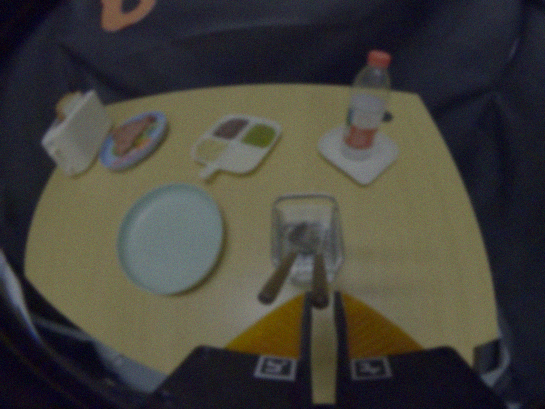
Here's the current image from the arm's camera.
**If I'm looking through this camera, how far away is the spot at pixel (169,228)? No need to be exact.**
That's 381 mm.

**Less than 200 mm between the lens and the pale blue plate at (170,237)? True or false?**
False

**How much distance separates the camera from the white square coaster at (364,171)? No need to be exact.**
397 mm.

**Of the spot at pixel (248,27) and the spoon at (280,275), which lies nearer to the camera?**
Looks like the spoon at (280,275).

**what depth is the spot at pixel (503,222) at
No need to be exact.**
The depth is 582 mm.

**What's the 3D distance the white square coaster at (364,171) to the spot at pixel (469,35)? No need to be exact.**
I get 675 mm.

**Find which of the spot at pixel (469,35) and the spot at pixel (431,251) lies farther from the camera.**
It's the spot at pixel (469,35).

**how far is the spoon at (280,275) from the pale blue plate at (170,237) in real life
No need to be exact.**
My estimate is 247 mm.

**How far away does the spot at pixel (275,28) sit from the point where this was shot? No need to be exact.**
It's 516 mm away.

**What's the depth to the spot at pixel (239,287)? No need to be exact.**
319 mm, roughly.

